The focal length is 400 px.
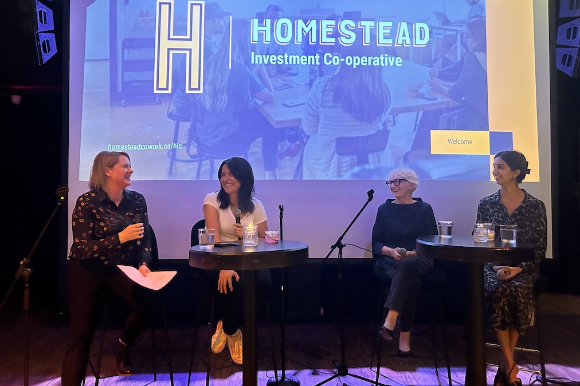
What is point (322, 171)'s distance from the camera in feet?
11.0

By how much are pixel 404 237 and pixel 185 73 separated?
2.23 metres

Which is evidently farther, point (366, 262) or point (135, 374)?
point (366, 262)

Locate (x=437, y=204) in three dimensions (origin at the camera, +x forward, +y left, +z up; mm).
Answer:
(3409, -1259, -101)

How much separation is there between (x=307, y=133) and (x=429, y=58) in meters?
1.25

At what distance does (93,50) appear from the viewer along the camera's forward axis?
332 centimetres

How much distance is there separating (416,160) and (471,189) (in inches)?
21.3

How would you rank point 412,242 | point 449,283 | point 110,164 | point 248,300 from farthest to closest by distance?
1. point 449,283
2. point 412,242
3. point 110,164
4. point 248,300

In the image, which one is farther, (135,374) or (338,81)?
(338,81)

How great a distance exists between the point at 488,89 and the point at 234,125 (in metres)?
2.19

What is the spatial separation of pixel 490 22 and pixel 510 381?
2848 mm

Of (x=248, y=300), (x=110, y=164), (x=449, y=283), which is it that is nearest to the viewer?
(x=248, y=300)

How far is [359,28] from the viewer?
3417 millimetres

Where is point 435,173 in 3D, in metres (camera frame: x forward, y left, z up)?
(3.39, -1.24, 0.16)

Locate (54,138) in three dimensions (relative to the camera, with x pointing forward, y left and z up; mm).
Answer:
(5311, 3185, 731)

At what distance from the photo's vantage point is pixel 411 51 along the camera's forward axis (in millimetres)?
3420

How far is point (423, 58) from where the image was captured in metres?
3.43

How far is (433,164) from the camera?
339 centimetres

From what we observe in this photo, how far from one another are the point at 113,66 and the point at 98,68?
0.13m

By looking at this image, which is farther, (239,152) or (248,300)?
(239,152)

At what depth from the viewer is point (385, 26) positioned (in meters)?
3.42

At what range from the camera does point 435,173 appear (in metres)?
3.39

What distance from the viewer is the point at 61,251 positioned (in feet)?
11.2
